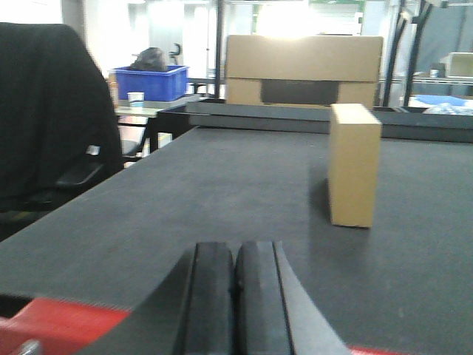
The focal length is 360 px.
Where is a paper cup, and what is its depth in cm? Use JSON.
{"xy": [135, 97], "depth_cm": 177.0}
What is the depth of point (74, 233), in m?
0.500
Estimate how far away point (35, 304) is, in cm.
32.0
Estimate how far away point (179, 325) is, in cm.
7.5
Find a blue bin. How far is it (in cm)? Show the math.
Position in the image: (160, 86)
Endpoints: (150, 72), (150, 100)
Apparent span = 100 − 72 = 28 px
Actual span ≈ 14.4 cm
Depth = focal length × actual span ÷ apparent span = 360 × 14.4 ÷ 28 = 185.1 cm
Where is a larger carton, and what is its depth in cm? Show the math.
Position in the image: (306, 72)
Endpoints: (226, 71), (378, 71)
Apparent span = 378 − 226 = 152 px
Actual span ≈ 46.6 cm
Depth = focal length × actual span ÷ apparent span = 360 × 46.6 ÷ 152 = 110.4 cm
